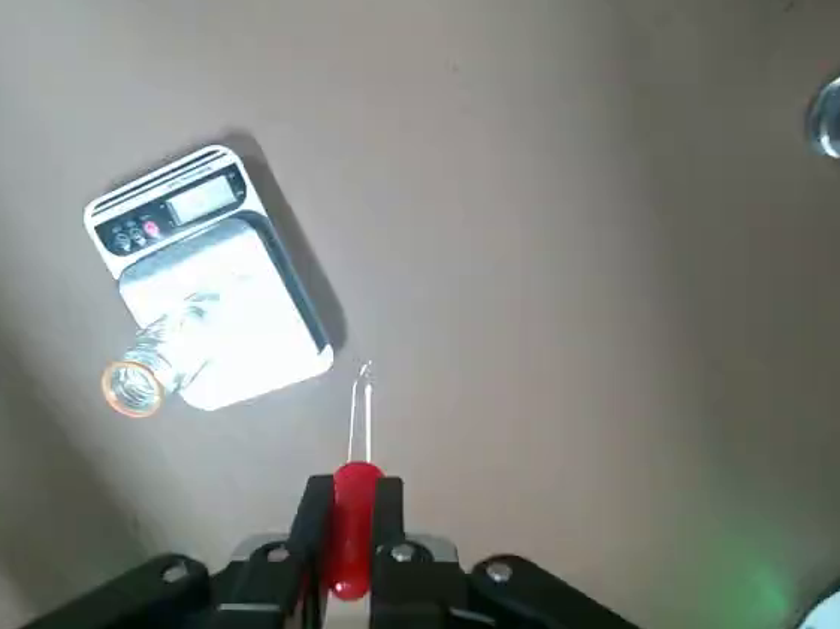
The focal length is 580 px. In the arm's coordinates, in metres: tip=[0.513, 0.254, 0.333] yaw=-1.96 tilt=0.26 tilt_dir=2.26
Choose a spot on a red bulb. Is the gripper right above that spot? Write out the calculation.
Red bulb: pixel (350, 547)
Where the gripper would land: (429, 233)
Error right in the image ≈ 0.003 m
Error up in the image ≈ 0.010 m (as if seen from straight overhead; perspective puts the point's pixel below the landing spot)
Image right, in the arm's axes = (cos(yaw), sin(yaw)) = (cos(-1.96), sin(-1.96)) = (-0.379, -0.925)
Image up, in the arm's axes = (-sin(yaw), cos(yaw)) = (0.925, -0.379)
Move = error right × image right + error up × image up = 0.003 × (-0.379, -0.925) + 0.010 × (0.925, -0.379) = (0.008, -0.007) m
New position = tip + move = (0.513, 0.254) + (0.008, -0.007) = (0.521, 0.247) m
Length of the move = √(0.008² + (-0.007)²) = 0.011 m
Lined up (within 0.02 m)? 0.011 < 0.02, so yes
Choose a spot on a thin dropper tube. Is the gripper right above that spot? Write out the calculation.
Thin dropper tube: pixel (359, 420)
Where the gripper would land: (429, 233)
Error right in the image ≈ -0.062 m
Error up in the image ≈ -0.177 m
Image right, in the arm's axes = (cos(yaw), sin(yaw)) = (cos(-1.96), sin(-1.96)) = (-0.379, -0.925)
Image up, in the arm's axes = (-sin(yaw), cos(yaw)) = (0.925, -0.379)
Move = error right × image right + error up × image up = -0.062 × (-0.379, -0.925) + (-0.177) × (0.925, -0.379) = (-0.140, 0.124) m
New position = tip + move = (0.513, 0.254) + (-0.140, 0.124) = (0.373, 0.378) m
Length of the move = √((-0.140)² + 0.124²) = 0.187 m
Lined up (within 0.02 m)? 0.187 ≥ 0.02, so no
